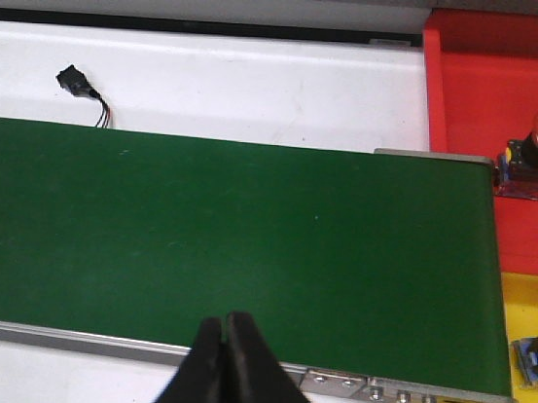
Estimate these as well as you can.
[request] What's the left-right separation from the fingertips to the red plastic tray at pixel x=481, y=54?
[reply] The TCP must translate sideways to align with the red plastic tray, by 23.3 cm right.
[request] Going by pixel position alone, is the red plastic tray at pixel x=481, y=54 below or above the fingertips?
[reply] In the frame, the red plastic tray at pixel x=481, y=54 is above the fingertips.
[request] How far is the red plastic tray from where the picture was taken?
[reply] The depth of the red plastic tray is 44.9 cm.
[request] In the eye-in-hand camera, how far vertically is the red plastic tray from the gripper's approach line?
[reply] Viewed through the wrist-mounted camera, the red plastic tray is displaced vertically from the gripper's boresight by 6.0 cm up.
